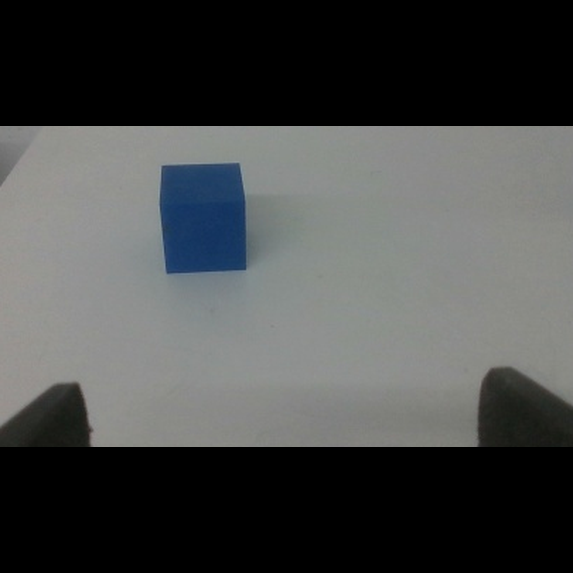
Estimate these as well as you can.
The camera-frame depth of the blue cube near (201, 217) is 38 centimetres.
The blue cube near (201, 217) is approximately 5 centimetres in width.
